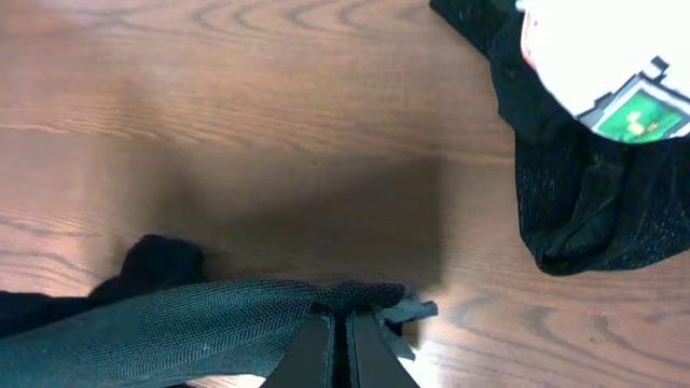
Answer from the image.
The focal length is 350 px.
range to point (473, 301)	463 mm
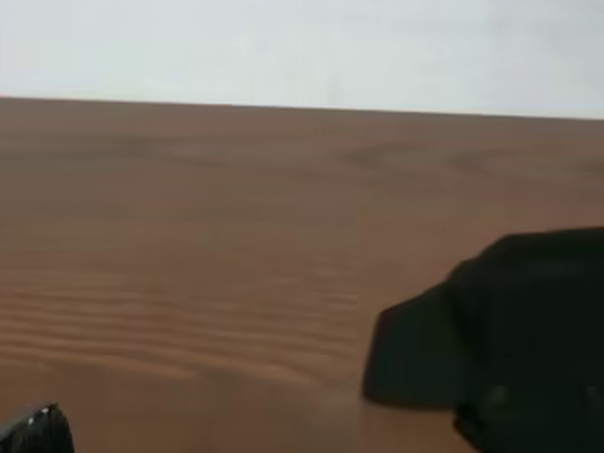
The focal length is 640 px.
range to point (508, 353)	318 mm
